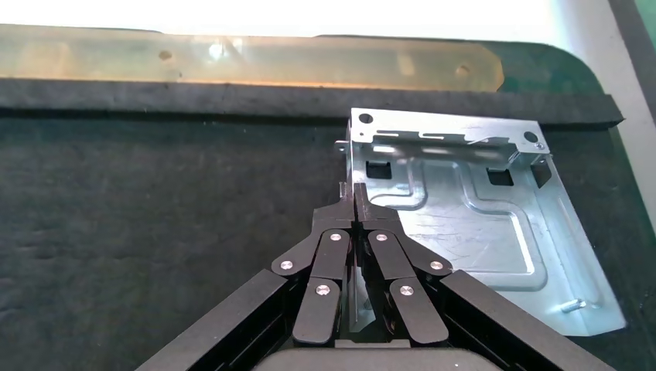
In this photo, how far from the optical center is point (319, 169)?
20.2cm

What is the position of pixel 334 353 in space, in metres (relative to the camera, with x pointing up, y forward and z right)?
(-0.032, 0.065, 0.001)

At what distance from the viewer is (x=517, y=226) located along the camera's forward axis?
17.9 centimetres

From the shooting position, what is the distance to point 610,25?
27.7 cm

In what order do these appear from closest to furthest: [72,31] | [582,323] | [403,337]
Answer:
1. [403,337]
2. [582,323]
3. [72,31]

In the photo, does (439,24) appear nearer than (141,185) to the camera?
No

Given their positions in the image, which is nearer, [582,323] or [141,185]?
[582,323]

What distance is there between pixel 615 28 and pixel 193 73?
33.4 centimetres

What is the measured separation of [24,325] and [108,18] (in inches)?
8.26

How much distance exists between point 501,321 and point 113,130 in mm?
220

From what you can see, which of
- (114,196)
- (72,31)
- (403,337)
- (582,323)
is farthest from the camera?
(72,31)

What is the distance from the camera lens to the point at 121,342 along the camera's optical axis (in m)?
0.162

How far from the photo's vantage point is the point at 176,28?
0.812 ft

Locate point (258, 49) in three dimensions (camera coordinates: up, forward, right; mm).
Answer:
(96, 231, -49)

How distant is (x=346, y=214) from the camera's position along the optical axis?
0.133m

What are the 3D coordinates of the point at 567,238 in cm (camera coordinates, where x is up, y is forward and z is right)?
(-2.5, 17.1, 12.1)

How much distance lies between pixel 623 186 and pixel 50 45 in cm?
38.6

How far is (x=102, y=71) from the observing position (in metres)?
0.216

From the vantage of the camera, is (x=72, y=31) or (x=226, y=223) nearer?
(x=226, y=223)

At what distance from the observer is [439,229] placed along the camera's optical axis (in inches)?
6.94

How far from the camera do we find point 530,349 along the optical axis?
7.1 cm

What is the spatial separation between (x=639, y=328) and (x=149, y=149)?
0.293 meters

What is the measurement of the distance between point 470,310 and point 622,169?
21.1 cm
